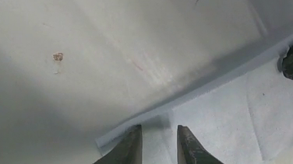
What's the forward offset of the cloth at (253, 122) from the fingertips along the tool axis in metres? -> 0.017 m.
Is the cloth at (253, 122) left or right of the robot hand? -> Right.
